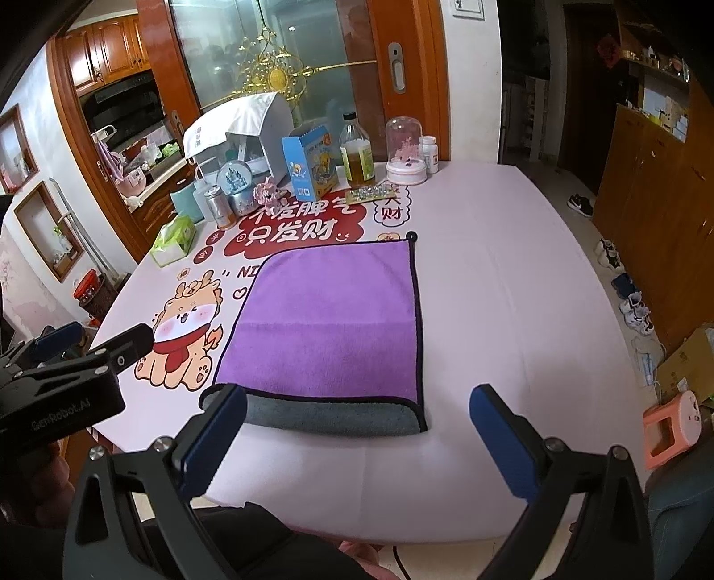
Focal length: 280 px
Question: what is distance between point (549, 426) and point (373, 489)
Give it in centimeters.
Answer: 22.3 centimetres

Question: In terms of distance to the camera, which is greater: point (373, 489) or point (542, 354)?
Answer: point (542, 354)

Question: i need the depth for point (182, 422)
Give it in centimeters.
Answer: 32.1 centimetres

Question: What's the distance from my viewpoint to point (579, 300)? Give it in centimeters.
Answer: 34.9 centimetres

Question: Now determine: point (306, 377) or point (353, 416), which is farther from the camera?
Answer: point (306, 377)

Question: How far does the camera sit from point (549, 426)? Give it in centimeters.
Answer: 24.9 centimetres

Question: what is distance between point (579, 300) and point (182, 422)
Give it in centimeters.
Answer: 66.1 centimetres

